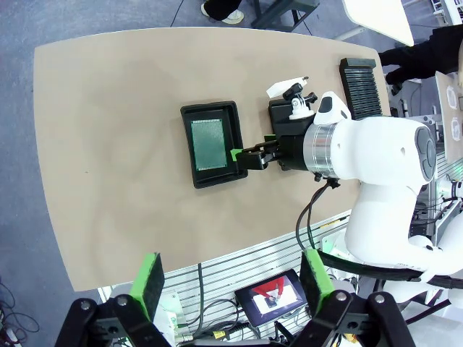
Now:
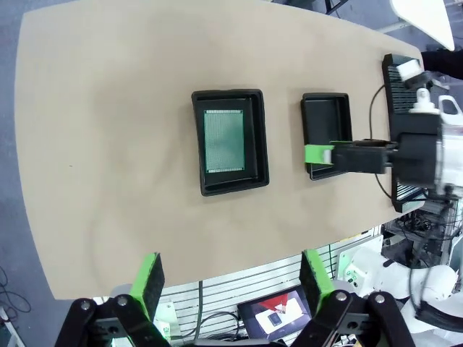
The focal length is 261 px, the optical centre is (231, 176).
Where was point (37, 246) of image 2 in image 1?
[59, 244]
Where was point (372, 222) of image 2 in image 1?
[345, 205]
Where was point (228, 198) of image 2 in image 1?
[216, 190]
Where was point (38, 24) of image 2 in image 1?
[49, 57]
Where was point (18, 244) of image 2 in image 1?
[23, 264]
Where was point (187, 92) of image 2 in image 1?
[176, 108]
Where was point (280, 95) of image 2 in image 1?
[250, 104]
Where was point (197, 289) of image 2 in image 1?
[197, 279]
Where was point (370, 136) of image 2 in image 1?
hidden
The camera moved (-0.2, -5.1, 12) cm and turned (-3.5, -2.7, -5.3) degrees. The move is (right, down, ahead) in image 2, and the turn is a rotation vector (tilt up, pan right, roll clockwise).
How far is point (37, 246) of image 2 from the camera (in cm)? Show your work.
Same point in image 1: (59, 244)
Lens distortion: too large to triangulate
Estimated depth ≈ 39.9 cm
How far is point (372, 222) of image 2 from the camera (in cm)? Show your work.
Same point in image 1: (345, 205)
Lens distortion: too large to triangulate
Estimated depth ≈ 69.4 cm
